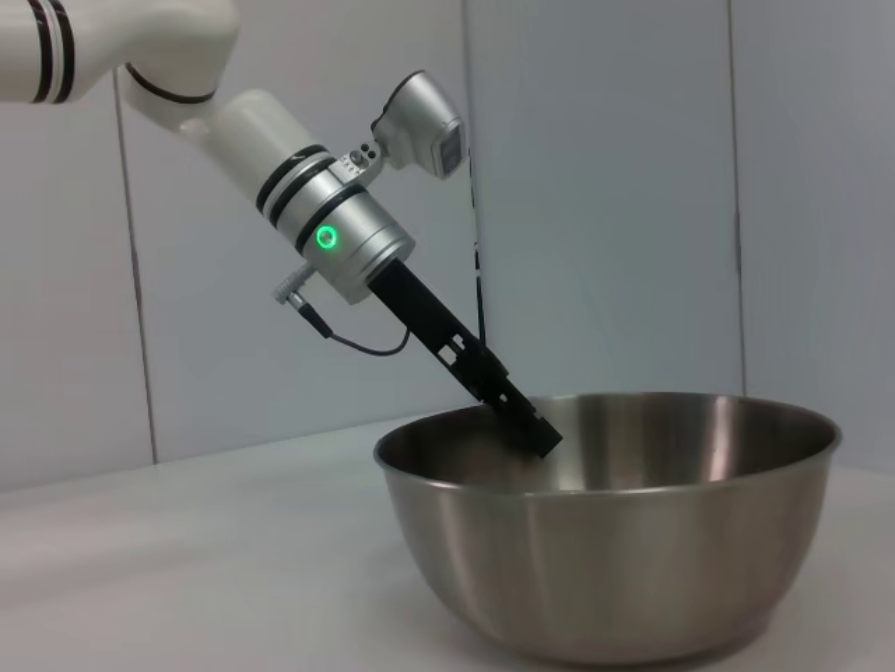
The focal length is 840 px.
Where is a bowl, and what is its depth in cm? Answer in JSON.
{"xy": [616, 562], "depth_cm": 31.8}
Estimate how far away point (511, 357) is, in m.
1.02
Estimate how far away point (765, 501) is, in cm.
32.2
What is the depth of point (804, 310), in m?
0.67
